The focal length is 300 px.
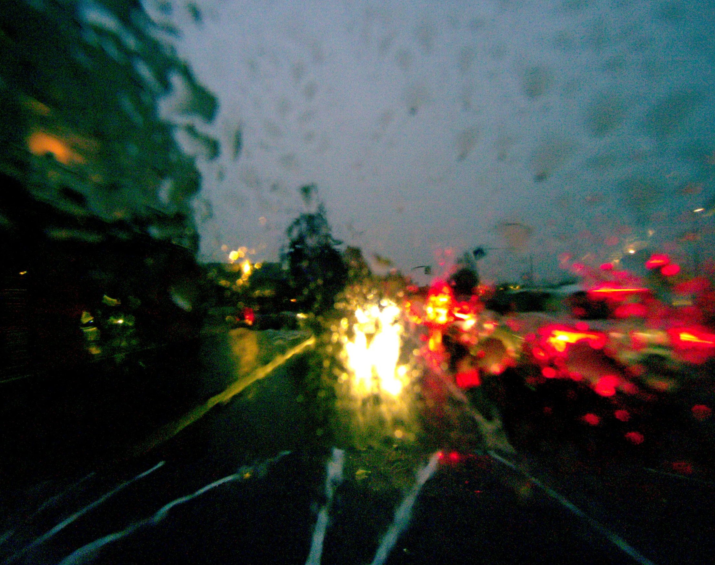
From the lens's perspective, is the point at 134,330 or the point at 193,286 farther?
the point at 193,286

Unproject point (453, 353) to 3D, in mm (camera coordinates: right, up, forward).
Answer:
(2765, -2073, 8788)

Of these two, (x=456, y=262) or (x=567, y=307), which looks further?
(x=456, y=262)

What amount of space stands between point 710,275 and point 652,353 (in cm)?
5967

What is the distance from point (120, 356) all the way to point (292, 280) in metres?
25.4

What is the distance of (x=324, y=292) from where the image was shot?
1250 inches

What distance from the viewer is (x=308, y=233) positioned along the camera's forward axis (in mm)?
32286

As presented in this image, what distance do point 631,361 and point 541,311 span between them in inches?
41.9

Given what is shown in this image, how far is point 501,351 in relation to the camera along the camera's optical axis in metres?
5.57

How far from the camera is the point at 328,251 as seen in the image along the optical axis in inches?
1344

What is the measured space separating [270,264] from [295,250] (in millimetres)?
28169

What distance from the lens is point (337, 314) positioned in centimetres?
3093

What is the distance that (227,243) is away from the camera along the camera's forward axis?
56.2ft

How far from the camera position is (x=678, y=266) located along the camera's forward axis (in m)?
3.60

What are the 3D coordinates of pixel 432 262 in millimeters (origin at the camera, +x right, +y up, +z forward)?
(9159, 2439, 38304)

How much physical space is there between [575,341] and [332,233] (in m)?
31.8

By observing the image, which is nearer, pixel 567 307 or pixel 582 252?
pixel 567 307

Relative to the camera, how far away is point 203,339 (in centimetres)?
1165

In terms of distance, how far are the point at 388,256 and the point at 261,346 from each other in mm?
33970

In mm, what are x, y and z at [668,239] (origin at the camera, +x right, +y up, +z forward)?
(3593, 492, 3731)

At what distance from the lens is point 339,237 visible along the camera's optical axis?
34.2 m

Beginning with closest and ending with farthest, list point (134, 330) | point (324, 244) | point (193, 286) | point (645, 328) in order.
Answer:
point (645, 328)
point (134, 330)
point (193, 286)
point (324, 244)

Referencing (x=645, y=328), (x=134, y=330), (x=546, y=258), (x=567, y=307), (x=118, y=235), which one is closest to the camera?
(x=645, y=328)
